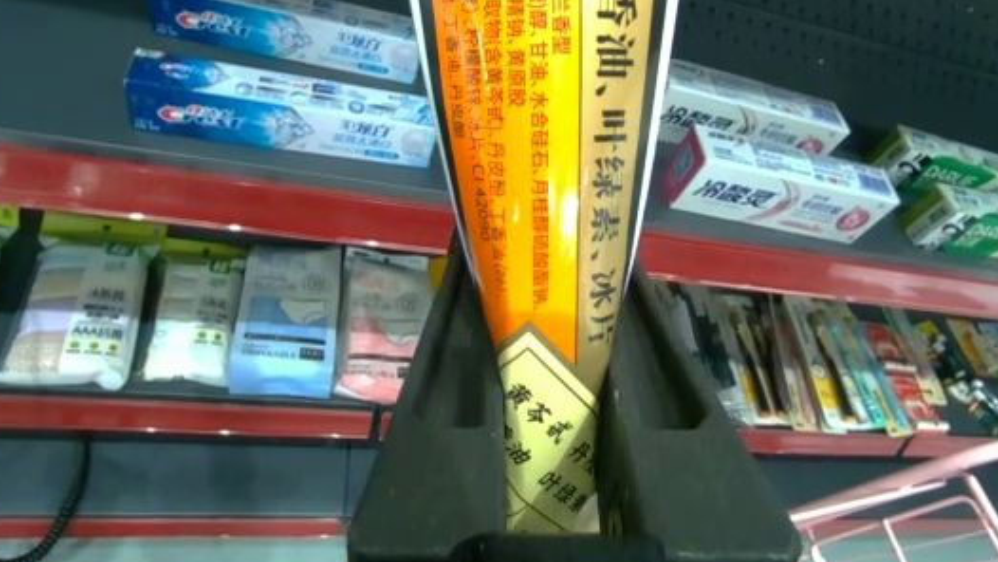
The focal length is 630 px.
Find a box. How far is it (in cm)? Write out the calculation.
Pixel: (198, 99)
Opposite edges: (274, 147), (286, 74)
Size in the image = √((286 - 274)² + (147 - 74)²) = 74 px
True size ≈ 4.9 cm
Depth = focal length · true size / size in the image = 630 · 4.9 / 74 = 41.7 cm
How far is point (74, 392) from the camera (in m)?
0.690
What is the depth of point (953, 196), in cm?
56.7
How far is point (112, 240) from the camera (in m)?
0.787
